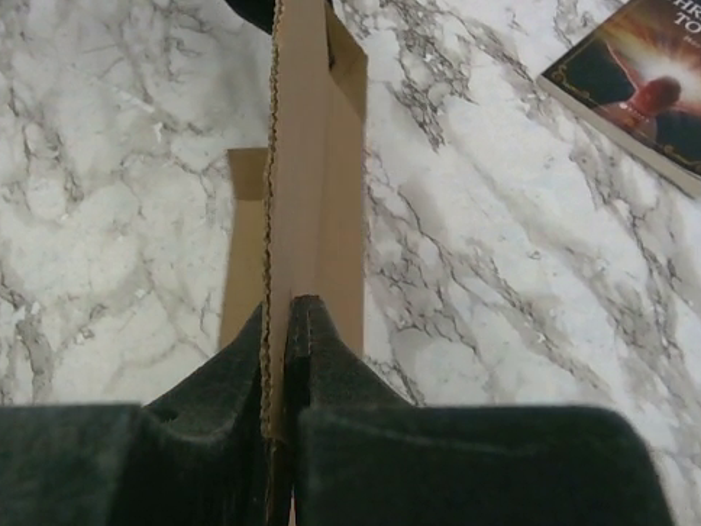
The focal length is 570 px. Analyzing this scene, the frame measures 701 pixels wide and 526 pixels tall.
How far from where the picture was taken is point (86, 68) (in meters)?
0.437

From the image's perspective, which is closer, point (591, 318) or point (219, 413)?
point (219, 413)

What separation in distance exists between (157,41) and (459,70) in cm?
24.9

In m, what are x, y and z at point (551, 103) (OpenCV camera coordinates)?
(0.157, -0.125, 0.450)

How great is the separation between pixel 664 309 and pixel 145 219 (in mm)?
354

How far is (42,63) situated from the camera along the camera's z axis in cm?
43.7

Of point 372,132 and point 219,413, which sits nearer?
point 219,413

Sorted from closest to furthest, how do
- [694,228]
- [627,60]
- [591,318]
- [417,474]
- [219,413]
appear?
[417,474] → [219,413] → [591,318] → [694,228] → [627,60]

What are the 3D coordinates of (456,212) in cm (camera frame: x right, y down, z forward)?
(7.4, -3.6, 40.6)

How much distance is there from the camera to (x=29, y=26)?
0.451 meters

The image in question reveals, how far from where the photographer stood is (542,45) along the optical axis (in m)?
0.473

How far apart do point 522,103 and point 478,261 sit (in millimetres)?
144

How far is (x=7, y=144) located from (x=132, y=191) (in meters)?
0.108

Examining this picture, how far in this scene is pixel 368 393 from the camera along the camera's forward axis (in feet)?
0.276

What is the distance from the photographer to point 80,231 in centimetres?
38.2

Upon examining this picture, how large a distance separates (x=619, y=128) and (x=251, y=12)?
28.0cm

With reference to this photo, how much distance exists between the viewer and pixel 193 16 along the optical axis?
465 mm

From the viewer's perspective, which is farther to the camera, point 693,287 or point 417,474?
point 693,287

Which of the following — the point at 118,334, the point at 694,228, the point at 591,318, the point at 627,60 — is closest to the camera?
the point at 118,334

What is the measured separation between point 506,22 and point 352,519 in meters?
0.518

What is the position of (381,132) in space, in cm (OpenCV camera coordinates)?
(2.3, -9.9, 42.9)

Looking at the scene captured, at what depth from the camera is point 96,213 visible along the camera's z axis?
1.272 ft

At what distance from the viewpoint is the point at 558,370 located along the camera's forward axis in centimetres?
36.6
